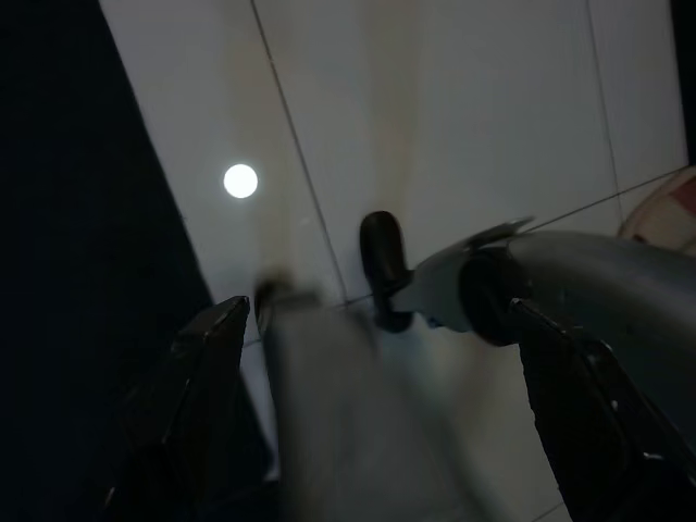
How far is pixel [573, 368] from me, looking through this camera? Approx. 8.2 cm
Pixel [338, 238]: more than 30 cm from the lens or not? Yes
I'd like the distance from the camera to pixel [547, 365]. Approx. 9.2 cm
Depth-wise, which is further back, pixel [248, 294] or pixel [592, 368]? Pixel [248, 294]
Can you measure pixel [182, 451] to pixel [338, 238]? Approx. 58.7 cm
